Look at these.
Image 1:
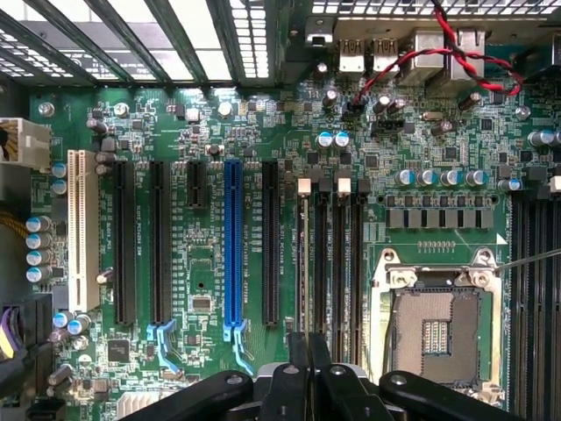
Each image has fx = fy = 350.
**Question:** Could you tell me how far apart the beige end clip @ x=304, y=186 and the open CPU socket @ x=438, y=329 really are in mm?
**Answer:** Around 115 millimeters

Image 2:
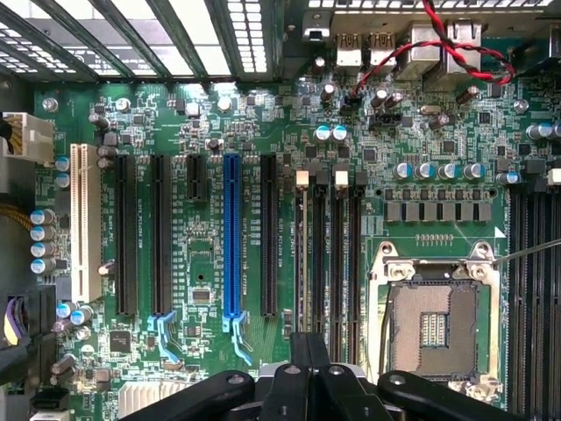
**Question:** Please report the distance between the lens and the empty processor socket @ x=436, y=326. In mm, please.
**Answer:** Around 199 millimeters

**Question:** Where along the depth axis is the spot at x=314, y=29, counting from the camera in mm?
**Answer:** Around 172 millimeters

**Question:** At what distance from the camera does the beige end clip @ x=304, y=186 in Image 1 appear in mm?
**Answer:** Around 178 millimeters

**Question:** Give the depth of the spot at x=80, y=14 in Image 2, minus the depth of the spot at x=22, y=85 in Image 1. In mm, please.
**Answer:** -57 millimeters

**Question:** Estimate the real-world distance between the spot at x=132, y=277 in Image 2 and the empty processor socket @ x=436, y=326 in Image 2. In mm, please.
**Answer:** Around 179 millimeters

